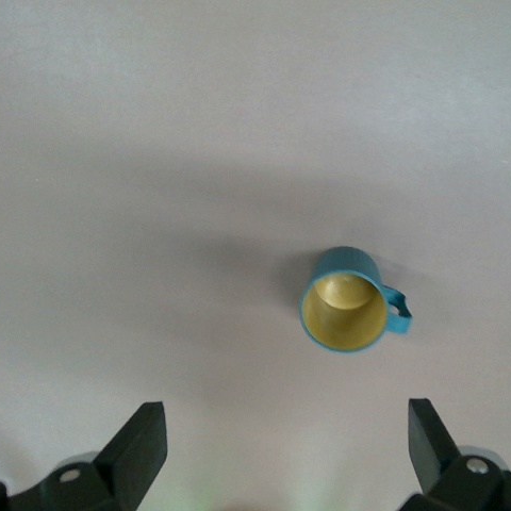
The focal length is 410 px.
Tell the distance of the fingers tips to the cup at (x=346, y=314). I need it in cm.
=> 28.7 centimetres.
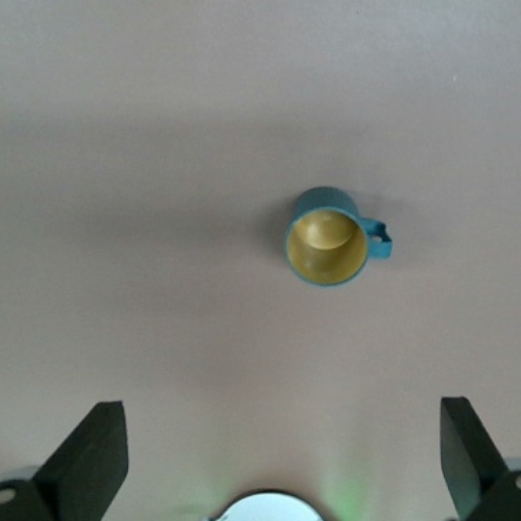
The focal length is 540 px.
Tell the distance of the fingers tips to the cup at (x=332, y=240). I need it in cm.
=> 43.5 centimetres.
